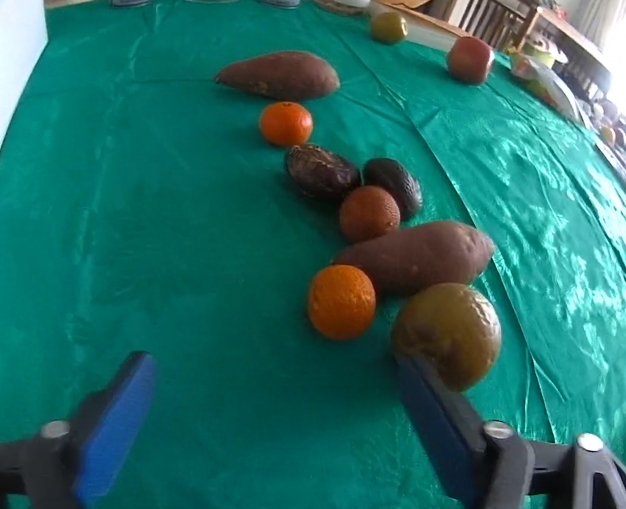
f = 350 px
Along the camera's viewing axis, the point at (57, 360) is 115 mm out.
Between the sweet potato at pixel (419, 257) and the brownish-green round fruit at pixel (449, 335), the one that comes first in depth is the brownish-green round fruit.
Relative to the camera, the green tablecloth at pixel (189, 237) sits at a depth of 167 mm.
